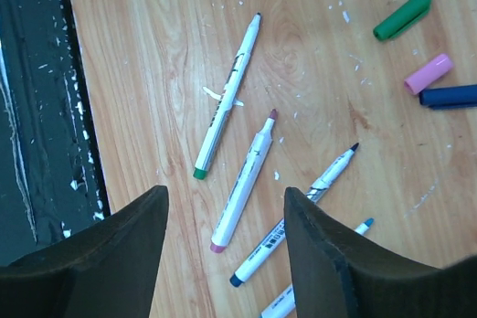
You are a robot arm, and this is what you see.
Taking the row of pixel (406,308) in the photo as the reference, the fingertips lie above it.
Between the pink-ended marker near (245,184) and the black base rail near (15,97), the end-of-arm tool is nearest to the pink-ended marker.
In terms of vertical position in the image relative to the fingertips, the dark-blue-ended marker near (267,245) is further down.
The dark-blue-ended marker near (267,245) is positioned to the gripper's right.
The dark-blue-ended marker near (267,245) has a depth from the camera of 25.3cm.
